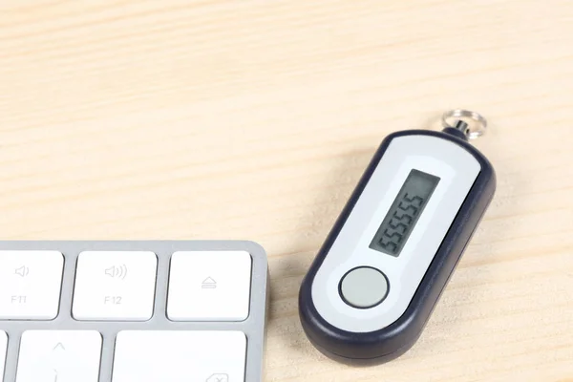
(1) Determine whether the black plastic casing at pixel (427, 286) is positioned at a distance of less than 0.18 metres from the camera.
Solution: No.
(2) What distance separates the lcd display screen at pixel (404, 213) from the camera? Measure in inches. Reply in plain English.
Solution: The lcd display screen at pixel (404, 213) appears at a camera distance of 10.2 inches.
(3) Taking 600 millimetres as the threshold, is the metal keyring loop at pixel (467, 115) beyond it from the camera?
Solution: No.
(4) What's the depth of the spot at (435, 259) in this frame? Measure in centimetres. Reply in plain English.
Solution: From where the picture was taken, the spot at (435, 259) is about 25.2 centimetres away.
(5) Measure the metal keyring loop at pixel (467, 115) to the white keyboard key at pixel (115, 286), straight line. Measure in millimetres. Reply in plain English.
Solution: The straight-line distance between the metal keyring loop at pixel (467, 115) and the white keyboard key at pixel (115, 286) is 88 millimetres.
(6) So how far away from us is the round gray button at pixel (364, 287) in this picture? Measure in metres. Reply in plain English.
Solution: The depth of the round gray button at pixel (364, 287) is 0.249 metres.
